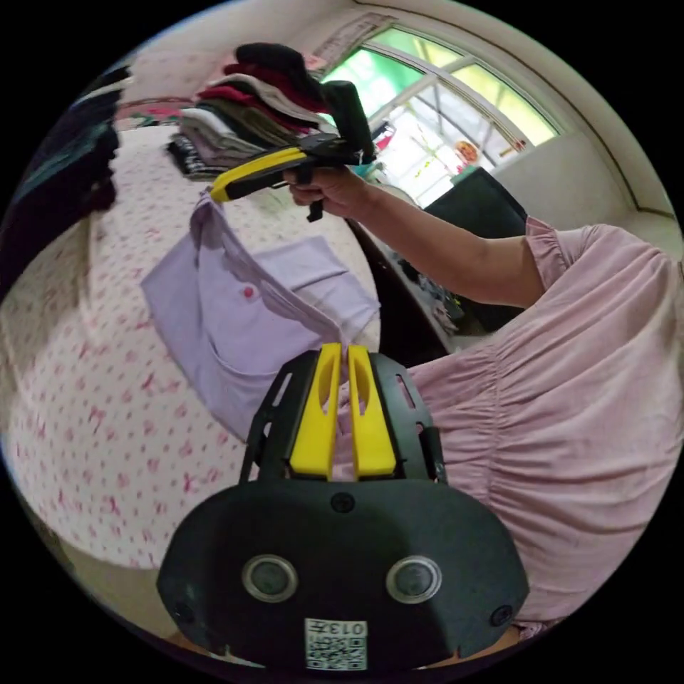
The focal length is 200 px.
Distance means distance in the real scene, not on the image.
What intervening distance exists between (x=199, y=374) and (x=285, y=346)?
0.16 meters

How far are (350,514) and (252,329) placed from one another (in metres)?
0.35

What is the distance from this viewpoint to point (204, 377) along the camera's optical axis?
260 millimetres

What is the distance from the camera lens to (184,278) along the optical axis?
0.907ft

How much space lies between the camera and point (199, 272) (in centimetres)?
29.6

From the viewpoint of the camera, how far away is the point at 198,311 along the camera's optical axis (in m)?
0.28

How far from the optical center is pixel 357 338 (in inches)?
20.49

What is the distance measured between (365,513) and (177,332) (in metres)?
0.34

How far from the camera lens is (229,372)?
0.943 ft

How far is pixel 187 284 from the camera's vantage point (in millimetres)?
277

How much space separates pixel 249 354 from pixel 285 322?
10.2cm

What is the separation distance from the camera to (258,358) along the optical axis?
33.1cm

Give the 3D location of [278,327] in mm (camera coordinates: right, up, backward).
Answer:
(-128, 40, -377)

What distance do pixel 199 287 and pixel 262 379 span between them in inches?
7.91

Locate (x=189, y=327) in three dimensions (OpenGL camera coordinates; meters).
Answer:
(-0.247, 0.032, -0.262)

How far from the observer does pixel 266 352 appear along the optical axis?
345 mm

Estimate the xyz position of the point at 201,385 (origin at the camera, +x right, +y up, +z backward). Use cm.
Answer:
(-21.4, -5.7, -25.3)
